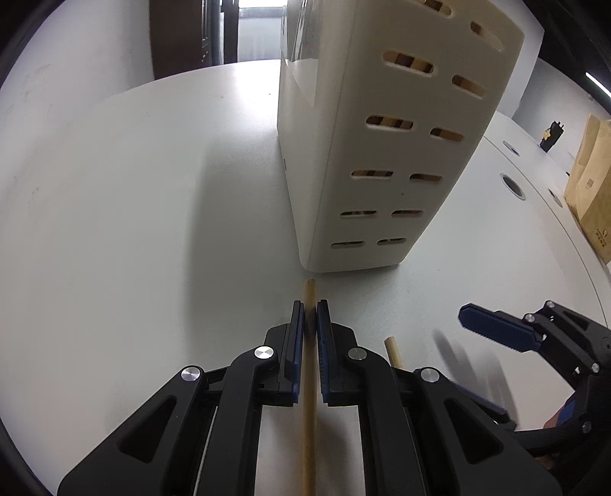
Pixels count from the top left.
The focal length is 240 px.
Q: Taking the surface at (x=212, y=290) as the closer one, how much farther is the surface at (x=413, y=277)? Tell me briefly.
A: 0.8 inches, approximately.
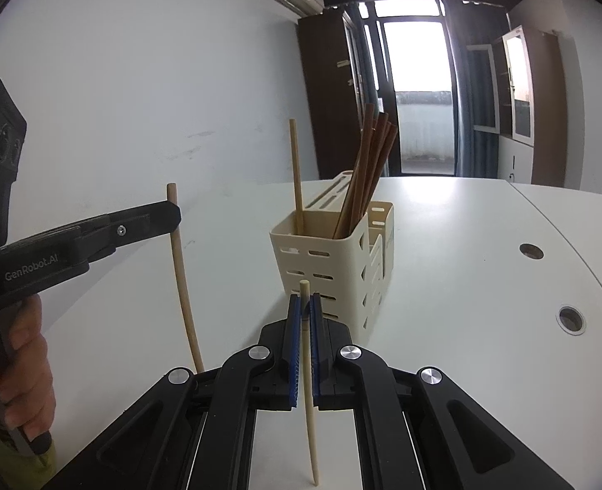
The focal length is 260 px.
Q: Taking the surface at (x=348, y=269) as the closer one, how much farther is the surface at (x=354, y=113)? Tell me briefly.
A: 68.0 inches, approximately.
